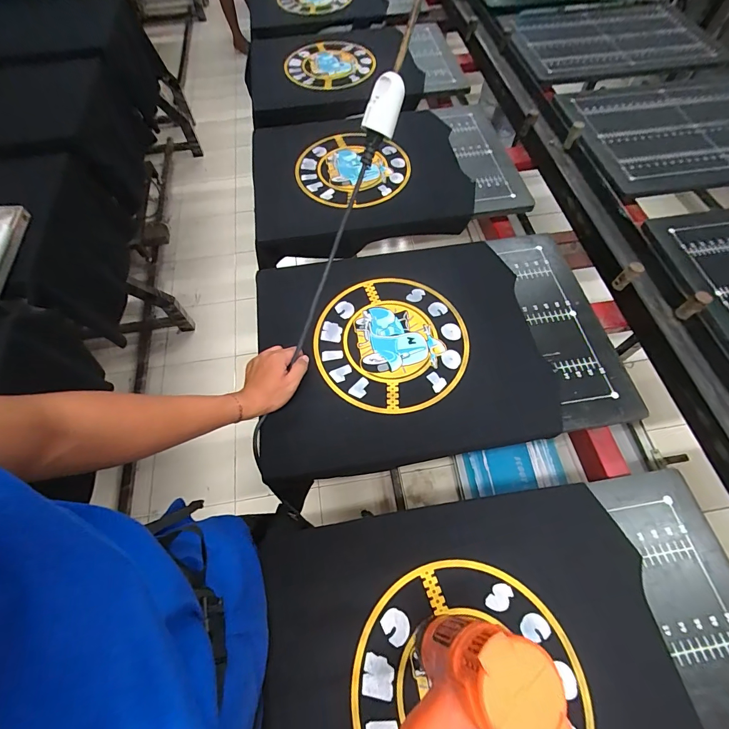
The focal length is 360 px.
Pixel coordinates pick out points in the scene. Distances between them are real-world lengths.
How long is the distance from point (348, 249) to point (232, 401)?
1.488 ft

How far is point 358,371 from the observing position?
60.5cm

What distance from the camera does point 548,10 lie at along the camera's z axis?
3.756 ft

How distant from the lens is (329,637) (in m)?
0.45

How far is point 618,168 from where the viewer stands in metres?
0.82

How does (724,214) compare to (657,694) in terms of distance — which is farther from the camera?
(724,214)

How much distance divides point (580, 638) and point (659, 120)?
115.5 centimetres

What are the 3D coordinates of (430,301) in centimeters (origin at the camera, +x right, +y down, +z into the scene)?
(12.2, -11.8, 66.9)

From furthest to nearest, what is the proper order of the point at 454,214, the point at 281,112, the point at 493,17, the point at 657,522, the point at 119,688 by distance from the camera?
the point at 493,17 → the point at 281,112 → the point at 454,214 → the point at 657,522 → the point at 119,688

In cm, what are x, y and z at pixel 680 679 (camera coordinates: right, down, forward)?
(36.3, 36.3, 41.5)

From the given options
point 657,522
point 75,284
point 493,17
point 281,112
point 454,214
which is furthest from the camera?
point 75,284

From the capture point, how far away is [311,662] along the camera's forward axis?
0.43 metres

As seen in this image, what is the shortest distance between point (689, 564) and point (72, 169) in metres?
1.61

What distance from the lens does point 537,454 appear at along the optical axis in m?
1.37

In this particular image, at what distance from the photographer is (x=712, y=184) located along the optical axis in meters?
0.83

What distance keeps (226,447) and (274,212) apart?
40.68 inches

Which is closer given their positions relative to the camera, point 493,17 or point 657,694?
point 657,694

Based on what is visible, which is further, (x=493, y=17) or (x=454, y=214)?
(x=493, y=17)

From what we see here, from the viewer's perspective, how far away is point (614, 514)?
49.7cm

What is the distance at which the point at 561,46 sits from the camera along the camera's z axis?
1.10 metres

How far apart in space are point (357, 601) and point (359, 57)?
53.40 inches

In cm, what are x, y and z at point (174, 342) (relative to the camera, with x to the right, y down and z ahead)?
(-94.0, -11.0, 178.3)

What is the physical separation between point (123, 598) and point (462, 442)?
0.43 metres
